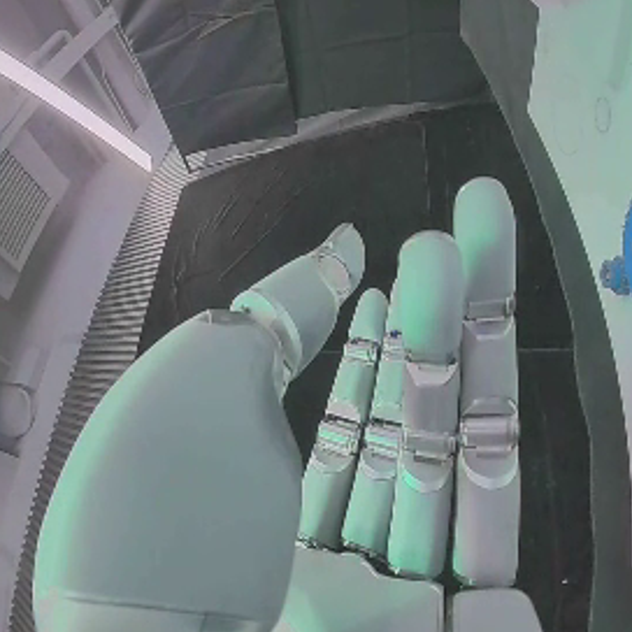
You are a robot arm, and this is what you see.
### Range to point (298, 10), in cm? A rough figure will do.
89

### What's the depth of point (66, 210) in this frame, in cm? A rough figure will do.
161

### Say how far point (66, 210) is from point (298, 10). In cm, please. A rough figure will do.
171

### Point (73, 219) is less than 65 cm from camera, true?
no

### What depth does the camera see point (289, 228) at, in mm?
1041

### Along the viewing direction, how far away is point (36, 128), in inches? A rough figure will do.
53

